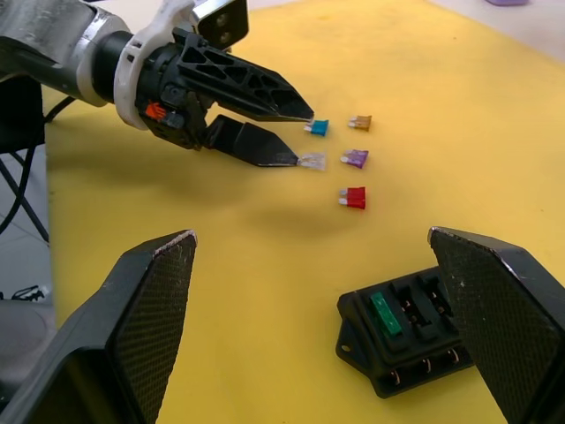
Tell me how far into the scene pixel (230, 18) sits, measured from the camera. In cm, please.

24.1 centimeters

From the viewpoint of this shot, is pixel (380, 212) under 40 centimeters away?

Yes

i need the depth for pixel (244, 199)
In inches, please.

9.6 inches

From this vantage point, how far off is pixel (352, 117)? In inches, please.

12.4 inches

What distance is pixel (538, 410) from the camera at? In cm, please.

6.2 centimeters

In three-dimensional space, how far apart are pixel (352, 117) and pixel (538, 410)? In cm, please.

28.1 centimeters

